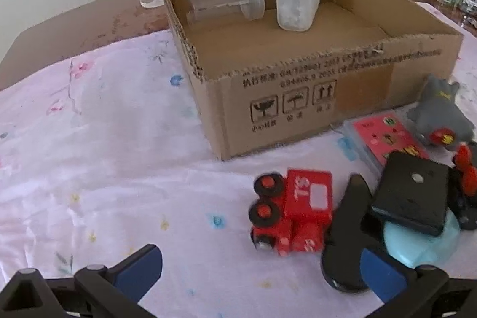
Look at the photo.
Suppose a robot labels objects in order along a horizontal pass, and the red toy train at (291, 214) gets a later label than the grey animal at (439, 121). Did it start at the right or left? right
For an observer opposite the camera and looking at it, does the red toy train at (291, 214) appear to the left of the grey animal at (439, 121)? no
